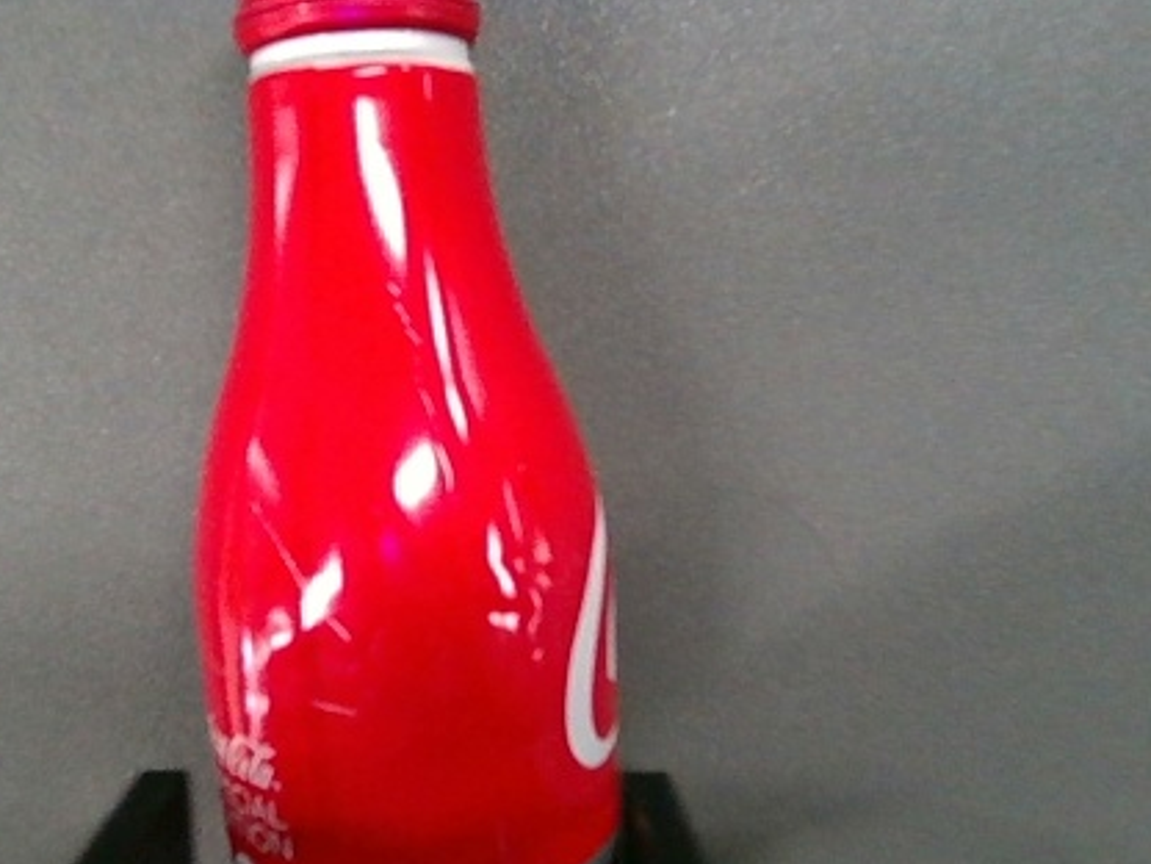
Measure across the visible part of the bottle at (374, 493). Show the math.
Physical size ≈ 4.4 cm
Endpoints: (202, 502), (592, 482)
Apparent size = √((592 − 202)² + (502 − 482)²) = 391 px
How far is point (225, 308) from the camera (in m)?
0.156
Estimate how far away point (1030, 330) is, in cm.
15.2
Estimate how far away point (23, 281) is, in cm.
15.7
